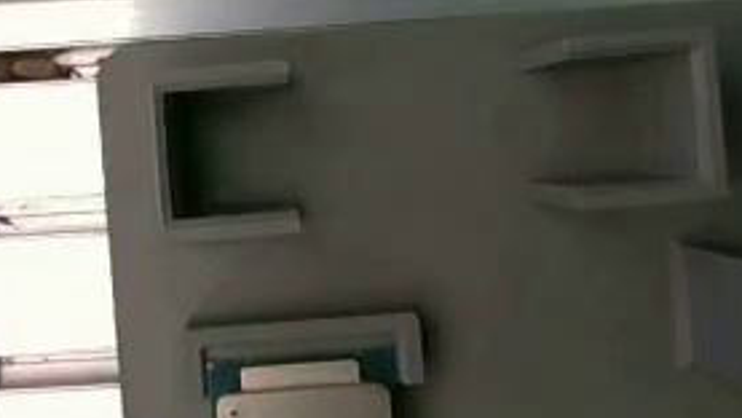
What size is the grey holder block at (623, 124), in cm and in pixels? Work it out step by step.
Actual size ≈ 3.8 cm
Opposite edges: (617, 33), (630, 207)
Size in pixels = √((630 − 617)² + (207 − 33)²) = 174 px
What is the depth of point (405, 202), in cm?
27.0
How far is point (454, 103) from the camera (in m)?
0.270
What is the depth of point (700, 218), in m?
0.270
